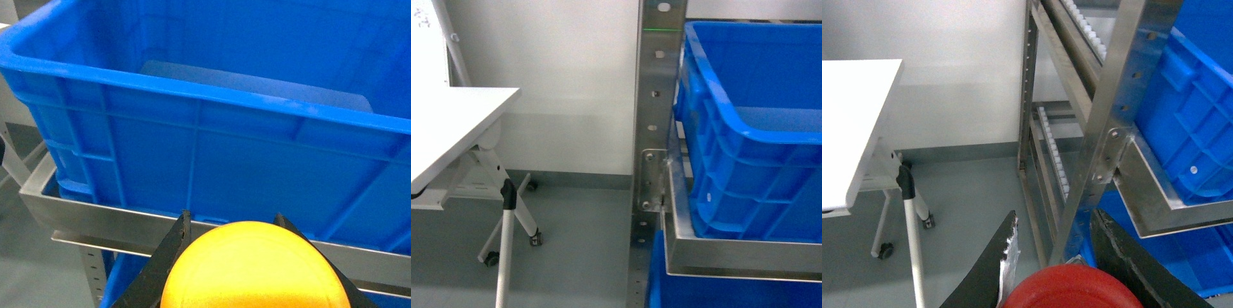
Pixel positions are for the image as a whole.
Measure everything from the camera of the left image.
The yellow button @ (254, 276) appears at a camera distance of 6 centimeters.
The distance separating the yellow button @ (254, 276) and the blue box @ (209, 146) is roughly 15 centimeters.
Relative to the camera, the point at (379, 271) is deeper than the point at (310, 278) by 23 centimeters.
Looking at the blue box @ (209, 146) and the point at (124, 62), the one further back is the point at (124, 62).
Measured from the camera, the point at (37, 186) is 27 centimeters away.
